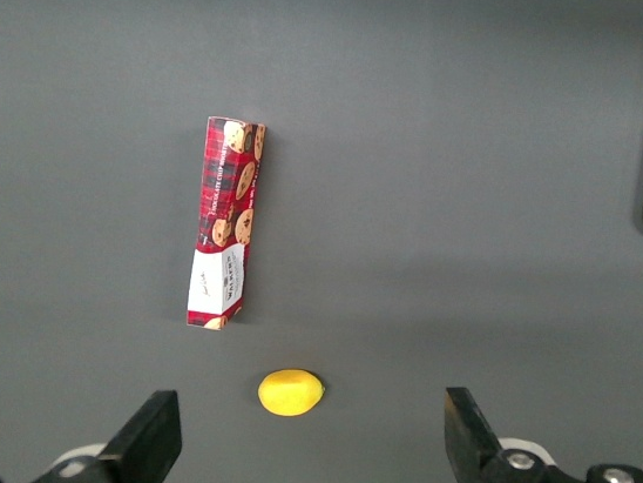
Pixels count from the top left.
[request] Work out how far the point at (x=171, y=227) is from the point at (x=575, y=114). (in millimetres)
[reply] 501 mm
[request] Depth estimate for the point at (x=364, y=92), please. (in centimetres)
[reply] 52.8 cm
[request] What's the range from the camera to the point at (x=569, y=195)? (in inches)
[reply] 21.3 in
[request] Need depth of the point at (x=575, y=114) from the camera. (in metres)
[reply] 0.523 m
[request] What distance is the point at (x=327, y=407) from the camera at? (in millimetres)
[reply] 608 mm
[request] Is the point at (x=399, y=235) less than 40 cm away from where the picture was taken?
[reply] no
